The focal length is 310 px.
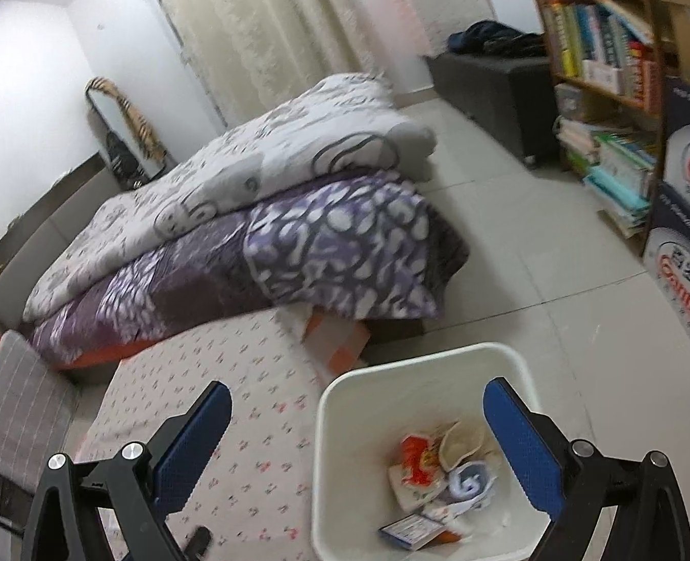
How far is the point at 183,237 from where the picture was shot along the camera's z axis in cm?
63.8

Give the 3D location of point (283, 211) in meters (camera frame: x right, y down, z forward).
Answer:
(-0.103, -0.117, 0.513)

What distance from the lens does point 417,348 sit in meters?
0.647

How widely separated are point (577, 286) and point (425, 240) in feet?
1.400

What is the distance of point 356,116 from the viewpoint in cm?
55.2

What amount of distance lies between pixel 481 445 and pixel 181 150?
298.2 centimetres

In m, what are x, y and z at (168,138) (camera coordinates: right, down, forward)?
(-1.596, -1.291, 2.300)

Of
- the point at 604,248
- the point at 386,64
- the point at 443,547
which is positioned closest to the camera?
the point at 443,547

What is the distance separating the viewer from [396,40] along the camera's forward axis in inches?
68.63

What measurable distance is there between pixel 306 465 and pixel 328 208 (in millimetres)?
347

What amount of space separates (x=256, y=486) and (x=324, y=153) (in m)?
0.500

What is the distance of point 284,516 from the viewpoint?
243mm

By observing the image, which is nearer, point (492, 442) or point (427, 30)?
point (492, 442)

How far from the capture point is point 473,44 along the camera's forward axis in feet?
3.291

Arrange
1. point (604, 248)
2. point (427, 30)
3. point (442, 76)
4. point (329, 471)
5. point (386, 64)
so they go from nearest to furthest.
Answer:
point (329, 471) → point (604, 248) → point (427, 30) → point (442, 76) → point (386, 64)

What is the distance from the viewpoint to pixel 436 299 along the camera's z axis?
473 mm

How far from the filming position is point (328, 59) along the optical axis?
1862 mm

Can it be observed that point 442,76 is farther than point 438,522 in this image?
Yes

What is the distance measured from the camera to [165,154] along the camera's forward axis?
92.80 inches

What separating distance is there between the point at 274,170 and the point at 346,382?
39.3 cm

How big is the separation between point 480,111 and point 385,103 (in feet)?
2.186

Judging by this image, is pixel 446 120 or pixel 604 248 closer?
pixel 604 248

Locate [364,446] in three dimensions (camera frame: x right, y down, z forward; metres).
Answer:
(0.026, 0.226, 0.387)
